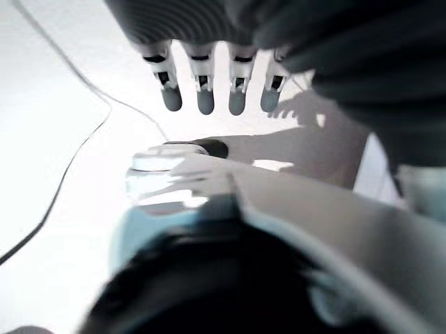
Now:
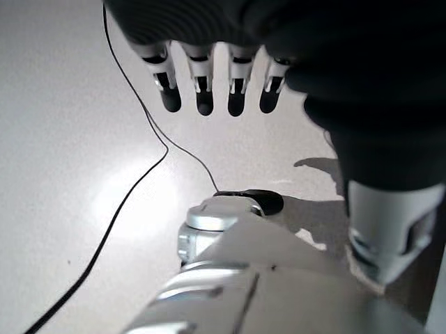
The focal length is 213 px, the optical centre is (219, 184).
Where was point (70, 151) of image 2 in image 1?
out of view
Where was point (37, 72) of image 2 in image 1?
out of view
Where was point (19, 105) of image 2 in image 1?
out of view
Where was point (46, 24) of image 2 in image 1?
out of view
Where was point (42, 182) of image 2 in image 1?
out of view
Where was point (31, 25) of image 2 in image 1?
out of view
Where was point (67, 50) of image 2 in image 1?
out of view
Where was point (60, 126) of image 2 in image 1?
out of view
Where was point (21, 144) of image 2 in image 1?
out of view
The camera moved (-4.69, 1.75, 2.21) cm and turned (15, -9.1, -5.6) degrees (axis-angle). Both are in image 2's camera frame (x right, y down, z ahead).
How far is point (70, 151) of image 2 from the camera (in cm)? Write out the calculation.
Same point in image 1: out of view, so can't triangulate
Depth by eye ≈ 60.6 cm
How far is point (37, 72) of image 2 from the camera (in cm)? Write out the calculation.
Same point in image 1: out of view, so can't triangulate
Depth by eye ≈ 65.9 cm
